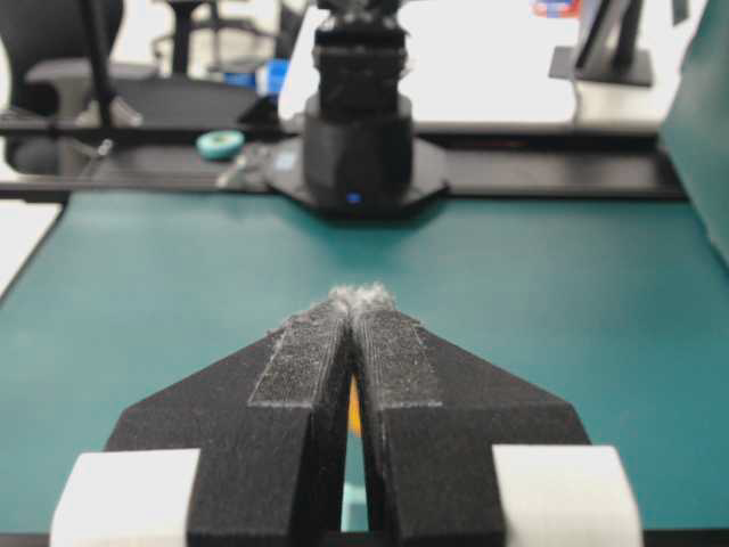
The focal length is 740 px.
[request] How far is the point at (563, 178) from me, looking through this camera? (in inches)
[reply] Looks like 34.3 inches.
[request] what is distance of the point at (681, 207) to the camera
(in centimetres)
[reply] Somewhere near 84.9 centimetres.
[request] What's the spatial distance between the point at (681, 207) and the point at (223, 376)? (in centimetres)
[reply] I'd say 84.9 centimetres.
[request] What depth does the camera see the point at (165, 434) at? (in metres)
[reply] Its depth is about 0.081 metres.
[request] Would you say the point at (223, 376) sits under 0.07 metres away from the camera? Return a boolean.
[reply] false
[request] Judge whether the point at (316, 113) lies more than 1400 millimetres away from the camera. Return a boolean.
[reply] false
